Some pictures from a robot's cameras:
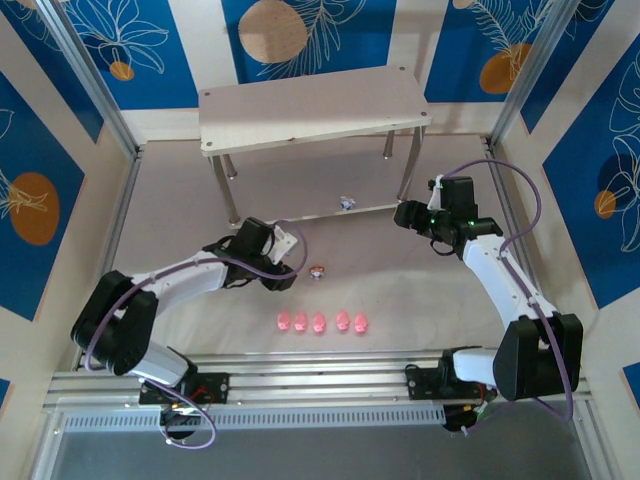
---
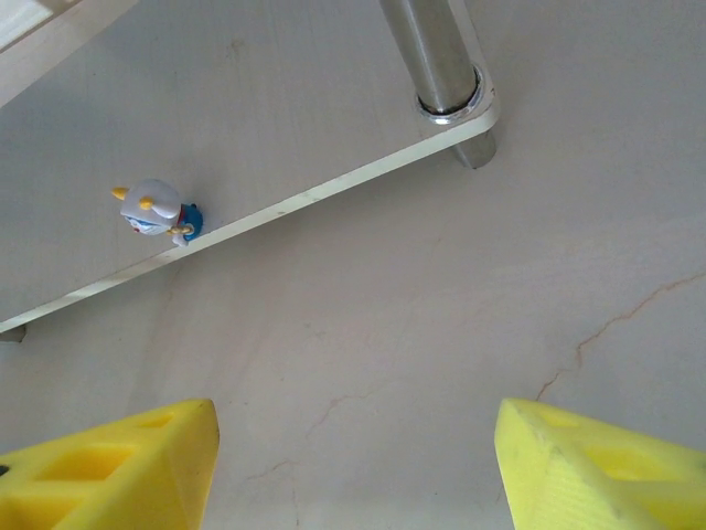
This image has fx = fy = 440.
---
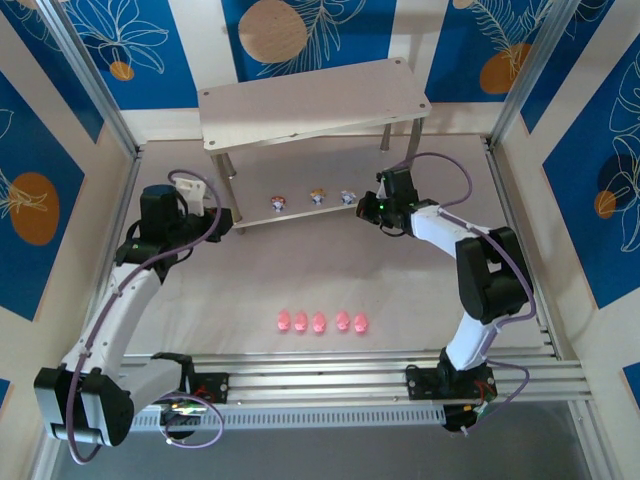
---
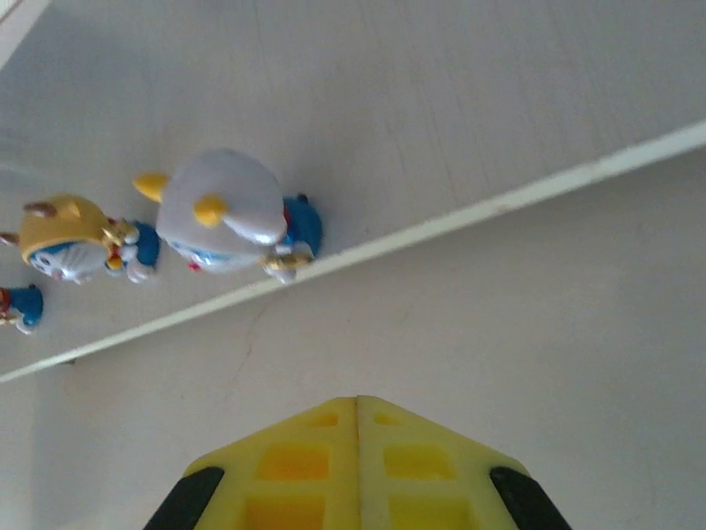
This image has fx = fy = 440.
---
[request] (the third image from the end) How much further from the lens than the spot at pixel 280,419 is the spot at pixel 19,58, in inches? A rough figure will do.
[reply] 9
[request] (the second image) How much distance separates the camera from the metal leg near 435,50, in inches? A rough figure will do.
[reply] 6
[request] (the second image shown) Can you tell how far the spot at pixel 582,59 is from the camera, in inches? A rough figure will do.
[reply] 9
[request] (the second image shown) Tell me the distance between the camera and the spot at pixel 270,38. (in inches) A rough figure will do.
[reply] 10
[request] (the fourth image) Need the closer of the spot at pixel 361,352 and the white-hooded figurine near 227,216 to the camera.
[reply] white-hooded figurine near 227,216
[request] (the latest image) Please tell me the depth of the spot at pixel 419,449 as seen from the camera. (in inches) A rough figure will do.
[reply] 3
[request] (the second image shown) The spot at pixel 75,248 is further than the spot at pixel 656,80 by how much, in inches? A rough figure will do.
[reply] 3
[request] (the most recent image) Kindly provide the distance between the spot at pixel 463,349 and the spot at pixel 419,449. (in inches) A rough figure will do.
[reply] 4
